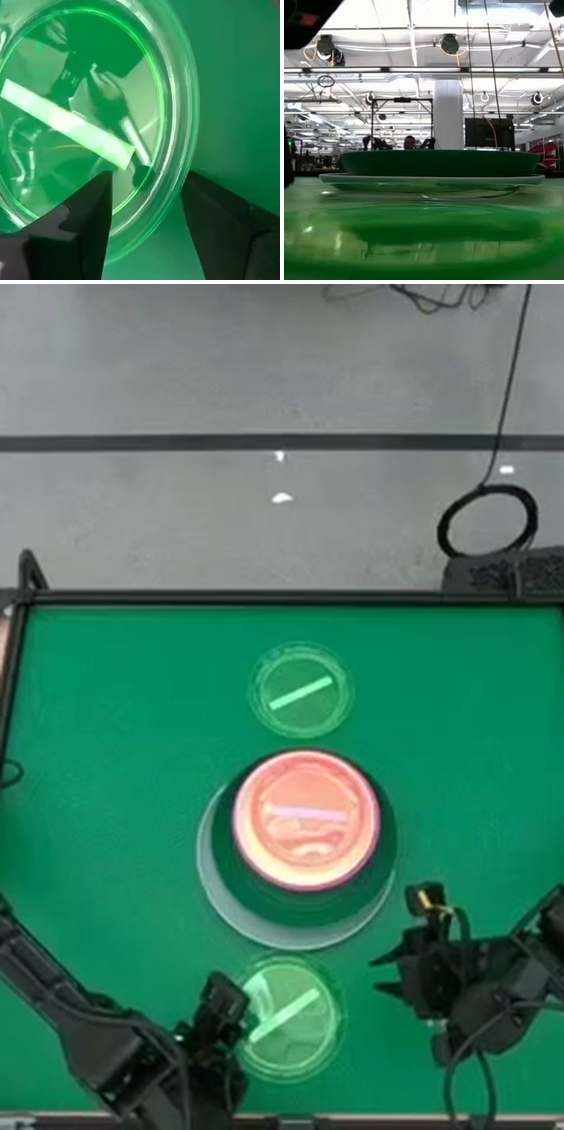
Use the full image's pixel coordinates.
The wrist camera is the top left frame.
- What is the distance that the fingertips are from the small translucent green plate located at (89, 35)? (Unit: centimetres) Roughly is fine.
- 8 centimetres
